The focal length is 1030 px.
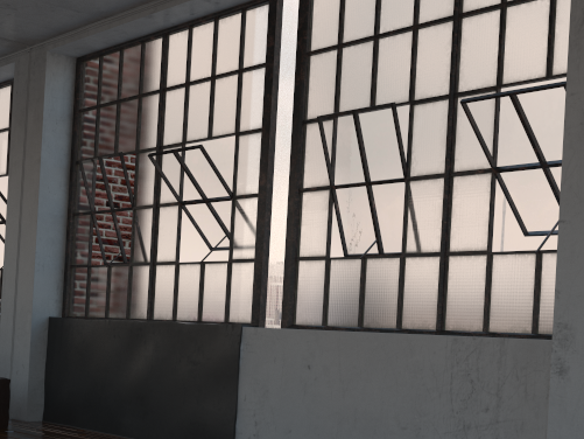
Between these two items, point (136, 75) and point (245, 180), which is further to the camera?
point (136, 75)

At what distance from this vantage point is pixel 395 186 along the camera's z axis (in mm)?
6330

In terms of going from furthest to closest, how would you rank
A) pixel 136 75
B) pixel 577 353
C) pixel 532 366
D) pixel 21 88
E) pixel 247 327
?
1. pixel 21 88
2. pixel 136 75
3. pixel 247 327
4. pixel 532 366
5. pixel 577 353

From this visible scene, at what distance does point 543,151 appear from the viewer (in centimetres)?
554

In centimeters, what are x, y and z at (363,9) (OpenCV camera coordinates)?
(43, -129, 669)

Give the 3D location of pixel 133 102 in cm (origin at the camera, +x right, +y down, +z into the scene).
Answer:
(-129, -94, 844)

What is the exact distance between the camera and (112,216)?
27.9 ft

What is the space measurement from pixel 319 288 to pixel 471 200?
124 cm

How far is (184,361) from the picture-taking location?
733cm

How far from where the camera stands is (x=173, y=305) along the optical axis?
7.74m

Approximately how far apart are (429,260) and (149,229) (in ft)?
9.16

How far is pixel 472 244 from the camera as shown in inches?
230

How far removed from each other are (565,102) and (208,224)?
10.9 ft

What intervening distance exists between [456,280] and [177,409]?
8.09 feet

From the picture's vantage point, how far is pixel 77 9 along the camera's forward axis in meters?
8.08

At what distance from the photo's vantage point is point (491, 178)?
5.81 m

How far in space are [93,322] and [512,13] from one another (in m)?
4.14

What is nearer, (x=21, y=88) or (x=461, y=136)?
(x=461, y=136)

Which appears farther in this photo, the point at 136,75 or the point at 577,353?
the point at 136,75

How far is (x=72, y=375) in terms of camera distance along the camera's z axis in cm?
838

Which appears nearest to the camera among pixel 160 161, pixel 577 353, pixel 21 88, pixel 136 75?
pixel 577 353

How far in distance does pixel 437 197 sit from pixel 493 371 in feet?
3.68

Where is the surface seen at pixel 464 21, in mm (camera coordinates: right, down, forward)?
(966, -1104, 6103)
